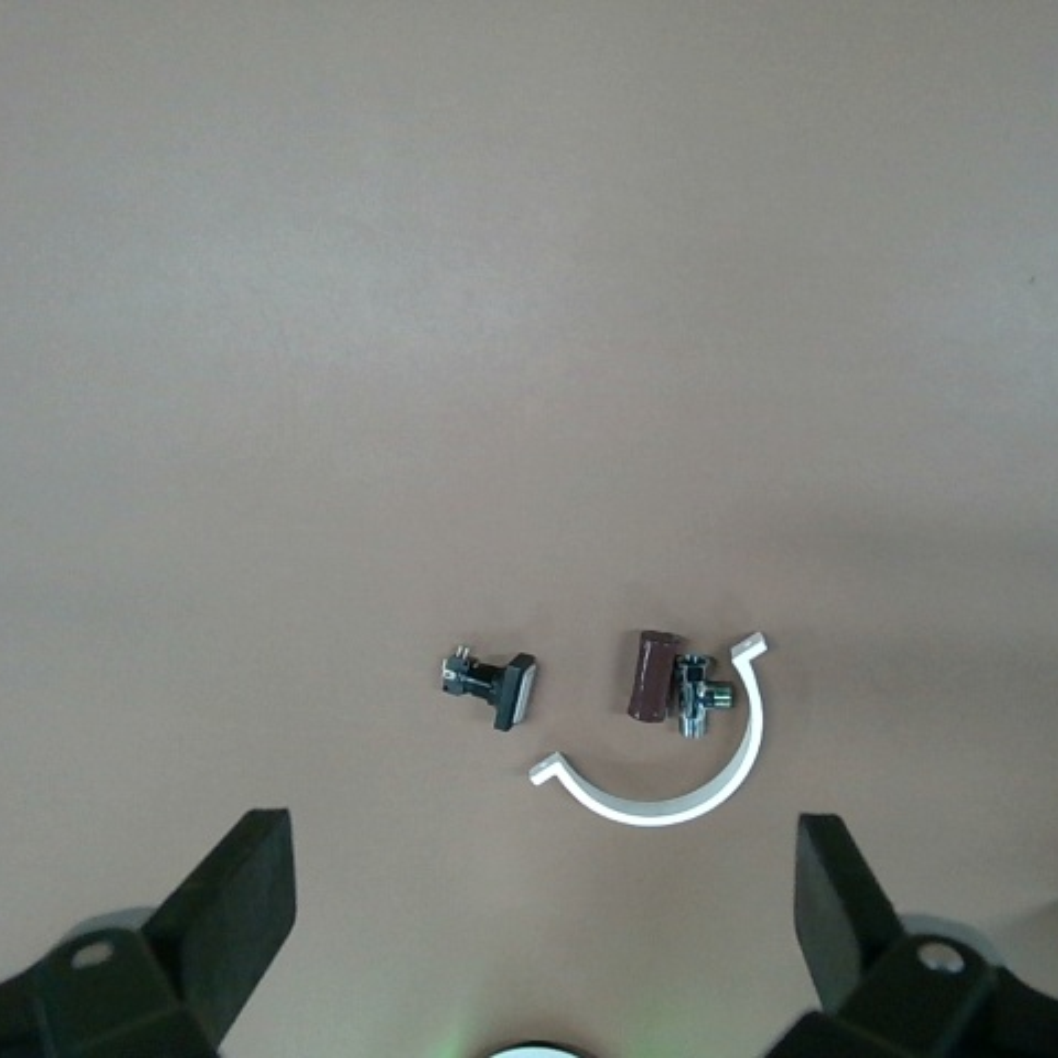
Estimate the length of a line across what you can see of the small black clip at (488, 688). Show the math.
Physical size ≈ 6.5 cm
Edge pixels: (442, 683), (529, 694)
Size in pixels = √((529 - 442)² + (694 - 683)²) = 88 px
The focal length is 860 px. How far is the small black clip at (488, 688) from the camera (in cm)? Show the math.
Depth = focal length · physical size / size in pixels = 860 · 6.5 / 88 = 63.5 cm
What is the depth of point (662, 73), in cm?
56.2
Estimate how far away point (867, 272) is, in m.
0.580
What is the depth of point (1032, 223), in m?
0.570
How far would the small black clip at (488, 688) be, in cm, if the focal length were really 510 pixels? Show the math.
Depth = focal length · physical size / size in pixels = 510 · 6.5 / 88 = 37.7 cm
